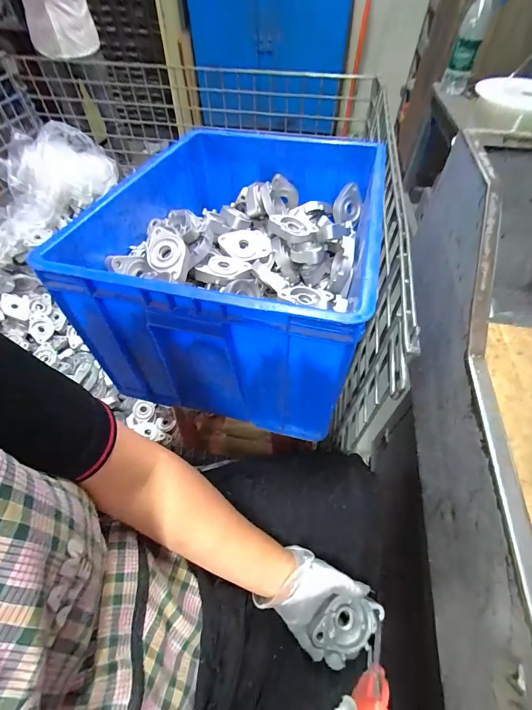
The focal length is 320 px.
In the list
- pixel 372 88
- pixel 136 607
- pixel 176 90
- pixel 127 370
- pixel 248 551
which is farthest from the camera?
pixel 176 90

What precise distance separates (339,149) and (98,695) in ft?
2.759

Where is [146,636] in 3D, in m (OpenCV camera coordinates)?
(-0.115, 0.273, 0.309)

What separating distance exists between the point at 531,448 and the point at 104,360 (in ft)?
1.851

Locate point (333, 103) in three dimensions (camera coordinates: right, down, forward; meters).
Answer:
(0.207, -0.775, 0.982)

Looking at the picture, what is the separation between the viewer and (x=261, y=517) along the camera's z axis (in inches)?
17.12

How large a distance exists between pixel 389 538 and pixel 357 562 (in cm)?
26.8

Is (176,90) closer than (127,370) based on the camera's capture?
No

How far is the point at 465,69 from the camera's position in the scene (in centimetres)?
143.9

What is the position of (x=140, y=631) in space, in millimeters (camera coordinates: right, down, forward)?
(-122, 267, 309)

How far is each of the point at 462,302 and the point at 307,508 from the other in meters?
0.323

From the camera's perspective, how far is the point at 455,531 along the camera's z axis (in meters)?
0.301

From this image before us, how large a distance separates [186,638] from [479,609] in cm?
28.1

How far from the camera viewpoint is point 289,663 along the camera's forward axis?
1.404 feet

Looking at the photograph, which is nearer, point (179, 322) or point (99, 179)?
point (179, 322)

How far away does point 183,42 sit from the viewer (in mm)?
1971

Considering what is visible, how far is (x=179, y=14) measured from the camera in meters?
1.906

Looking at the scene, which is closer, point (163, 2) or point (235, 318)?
point (235, 318)

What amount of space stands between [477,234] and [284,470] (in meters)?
0.382

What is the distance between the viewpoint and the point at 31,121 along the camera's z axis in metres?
1.136

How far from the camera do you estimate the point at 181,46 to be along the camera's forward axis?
6.412 ft

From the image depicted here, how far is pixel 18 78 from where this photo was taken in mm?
1046

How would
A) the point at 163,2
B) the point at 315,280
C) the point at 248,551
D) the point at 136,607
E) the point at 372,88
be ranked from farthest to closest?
the point at 163,2 → the point at 372,88 → the point at 315,280 → the point at 248,551 → the point at 136,607
